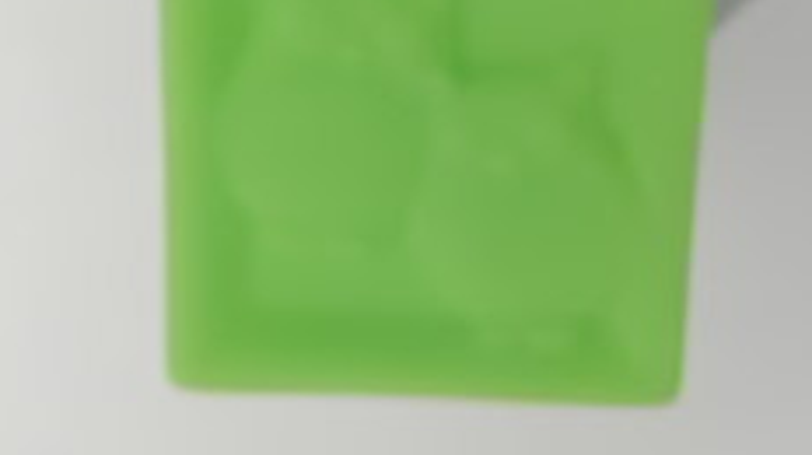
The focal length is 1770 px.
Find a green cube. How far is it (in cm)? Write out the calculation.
Location: (435, 22)
Edges: (165, 95), (697, 114)
Span in pixels = sqrt((697 - 165)^2 + (114 - 95)^2) = 532 px
True span: about 5.3 cm
Distance from the camera = focal length * true span / span in pixels = 1770 * 5.3 / 532 = 17.6 cm
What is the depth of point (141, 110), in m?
0.28
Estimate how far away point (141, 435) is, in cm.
30.2
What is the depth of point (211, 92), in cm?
17.7
